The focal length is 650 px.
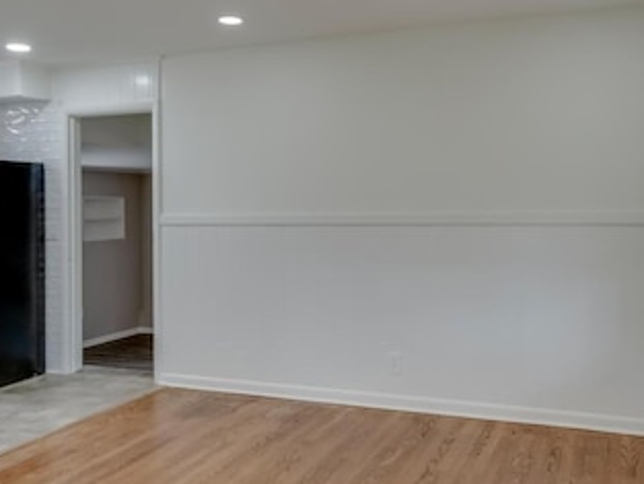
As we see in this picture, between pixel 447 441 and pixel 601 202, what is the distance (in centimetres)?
157

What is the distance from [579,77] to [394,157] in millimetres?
1197

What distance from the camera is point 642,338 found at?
3.55 metres

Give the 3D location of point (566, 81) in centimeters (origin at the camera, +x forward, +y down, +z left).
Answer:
(361, -93, -141)

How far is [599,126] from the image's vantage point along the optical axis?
3555 mm

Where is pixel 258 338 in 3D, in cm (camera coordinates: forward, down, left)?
(456, 64, 42)

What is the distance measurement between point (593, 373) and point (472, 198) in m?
1.20

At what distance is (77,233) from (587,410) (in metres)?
3.93

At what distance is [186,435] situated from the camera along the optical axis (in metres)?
3.84

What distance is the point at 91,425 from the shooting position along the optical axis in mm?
4074

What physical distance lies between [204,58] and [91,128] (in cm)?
144

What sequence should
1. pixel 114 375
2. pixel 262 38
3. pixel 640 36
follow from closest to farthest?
pixel 640 36 → pixel 262 38 → pixel 114 375

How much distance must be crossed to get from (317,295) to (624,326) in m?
1.88

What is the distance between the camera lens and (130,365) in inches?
219

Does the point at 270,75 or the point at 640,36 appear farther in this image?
the point at 270,75

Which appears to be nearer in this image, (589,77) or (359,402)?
(589,77)

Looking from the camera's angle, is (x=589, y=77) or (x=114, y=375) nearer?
(x=589, y=77)

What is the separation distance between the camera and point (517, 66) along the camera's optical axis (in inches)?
146

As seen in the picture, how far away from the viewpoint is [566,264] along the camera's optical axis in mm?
3686

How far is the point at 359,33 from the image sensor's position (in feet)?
13.4

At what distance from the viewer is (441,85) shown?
391 cm

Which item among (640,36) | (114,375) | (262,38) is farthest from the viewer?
(114,375)

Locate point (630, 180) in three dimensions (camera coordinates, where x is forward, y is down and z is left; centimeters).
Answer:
(351, -35, -172)
